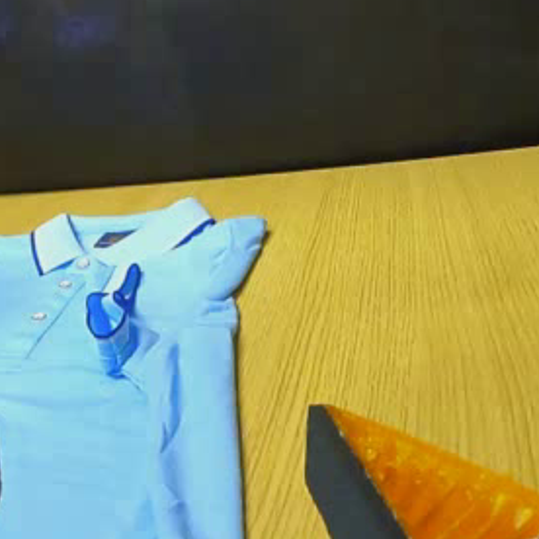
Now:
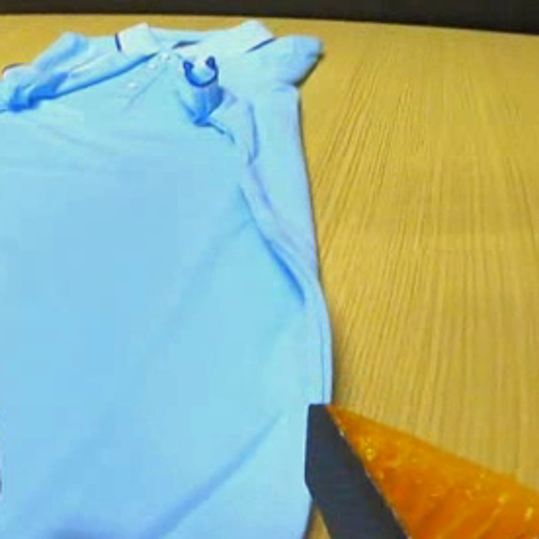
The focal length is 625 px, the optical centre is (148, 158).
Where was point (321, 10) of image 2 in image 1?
[270, 165]
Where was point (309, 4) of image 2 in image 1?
[255, 162]
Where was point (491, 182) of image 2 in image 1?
[496, 431]
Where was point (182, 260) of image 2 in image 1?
out of view
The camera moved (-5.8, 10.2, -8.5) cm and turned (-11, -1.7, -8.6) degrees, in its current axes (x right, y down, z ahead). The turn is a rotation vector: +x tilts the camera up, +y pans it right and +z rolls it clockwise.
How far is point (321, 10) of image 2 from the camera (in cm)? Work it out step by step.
In image 1: (270, 165)
Lens distortion: too large to triangulate
Estimated depth ≈ 73.2 cm
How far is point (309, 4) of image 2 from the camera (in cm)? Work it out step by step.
In image 1: (255, 162)
Lens distortion: too large to triangulate
Estimated depth ≈ 73.6 cm
